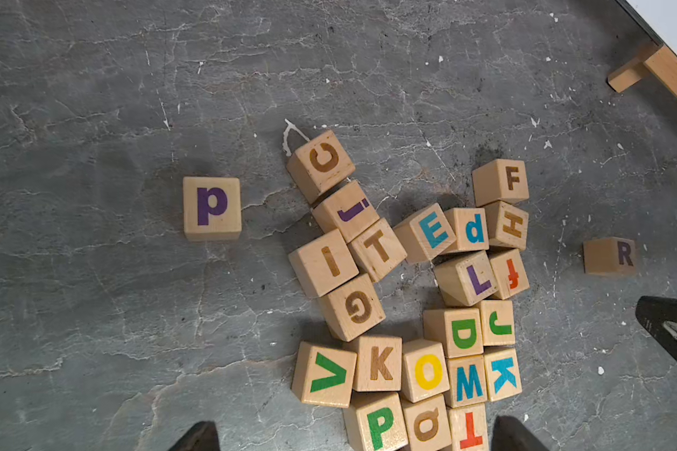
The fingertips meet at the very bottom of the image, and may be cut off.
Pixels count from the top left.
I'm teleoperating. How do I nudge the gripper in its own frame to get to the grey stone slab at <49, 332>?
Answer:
16.0 centimeters left / 3.8 centimeters down / 8.6 centimeters forward
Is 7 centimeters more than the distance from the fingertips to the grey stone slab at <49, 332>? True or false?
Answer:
False
